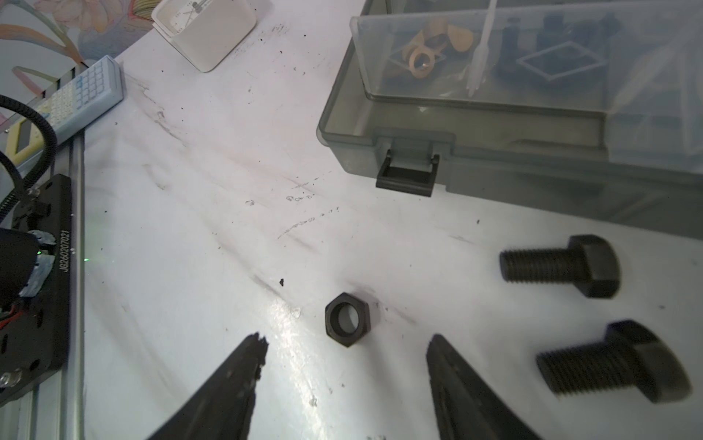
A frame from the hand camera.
Prompt: From the camera's perspective, should a hand pushing the calculator at column 83, row 95 sideways away from the gripper start on its left or right side?
Response: right

Prompt: Quick one, camera's view: which side of the calculator at column 83, row 95 is closer to the gripper, right or left?
Response: right

Prompt: With pixel columns counted from the left edge, is the white clock at column 205, row 30's column minus the centre column positive or negative?
Response: negative

Prompt: For someone facing the lens head-on, which arm, left or right, would have to reach across their body to touch the white clock at column 205, row 30?
Response: left

